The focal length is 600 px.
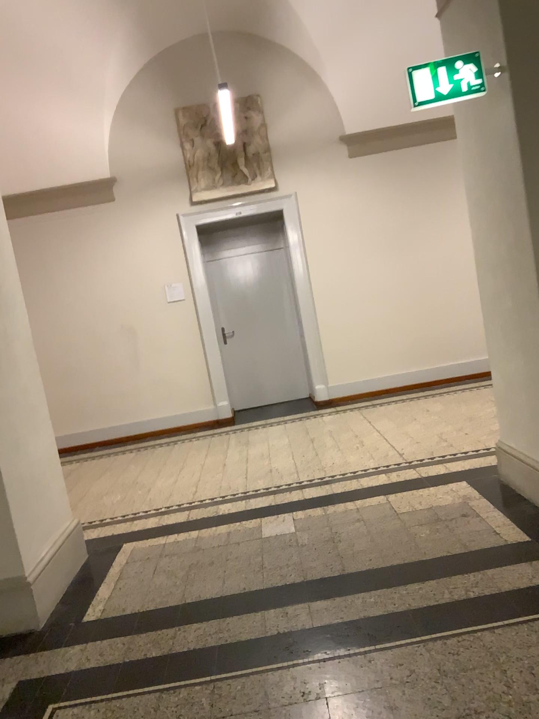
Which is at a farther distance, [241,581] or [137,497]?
[137,497]

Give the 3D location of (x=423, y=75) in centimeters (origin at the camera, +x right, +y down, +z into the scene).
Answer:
(75, -133, 288)

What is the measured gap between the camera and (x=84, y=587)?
10.5ft

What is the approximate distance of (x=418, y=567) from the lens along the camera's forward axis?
2.80 m

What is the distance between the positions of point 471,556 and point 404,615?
57 centimetres

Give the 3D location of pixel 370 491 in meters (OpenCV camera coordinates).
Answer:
(0.67, 0.91, 3.91)

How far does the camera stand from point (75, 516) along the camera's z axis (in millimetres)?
4340

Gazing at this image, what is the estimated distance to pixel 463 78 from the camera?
9.46ft

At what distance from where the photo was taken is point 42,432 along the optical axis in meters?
3.35

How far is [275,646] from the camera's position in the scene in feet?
7.81

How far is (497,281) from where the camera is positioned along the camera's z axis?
333 cm

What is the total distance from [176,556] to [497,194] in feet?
8.66

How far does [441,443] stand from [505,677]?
271cm

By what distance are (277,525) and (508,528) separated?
1311mm

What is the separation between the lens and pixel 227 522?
12.5 ft

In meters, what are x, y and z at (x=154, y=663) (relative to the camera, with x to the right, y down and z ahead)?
(-0.46, 1.25, 2.41)

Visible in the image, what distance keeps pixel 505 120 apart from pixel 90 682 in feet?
10.1

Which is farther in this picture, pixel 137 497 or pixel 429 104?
pixel 137 497

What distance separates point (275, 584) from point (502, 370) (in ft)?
5.77

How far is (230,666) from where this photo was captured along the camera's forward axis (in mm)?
2307
